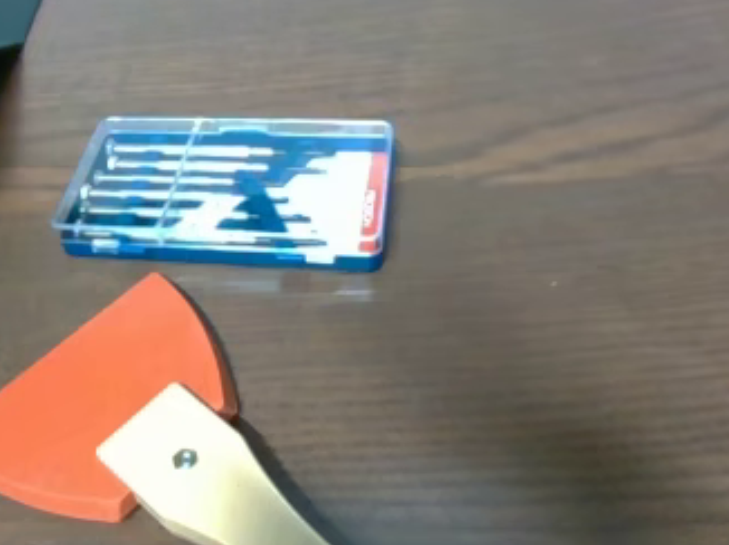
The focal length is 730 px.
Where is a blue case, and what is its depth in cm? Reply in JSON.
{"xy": [253, 193], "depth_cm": 29.3}
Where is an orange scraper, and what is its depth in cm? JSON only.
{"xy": [103, 429], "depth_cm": 23.4}
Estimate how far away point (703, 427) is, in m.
0.227
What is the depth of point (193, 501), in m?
0.210
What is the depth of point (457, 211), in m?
0.293
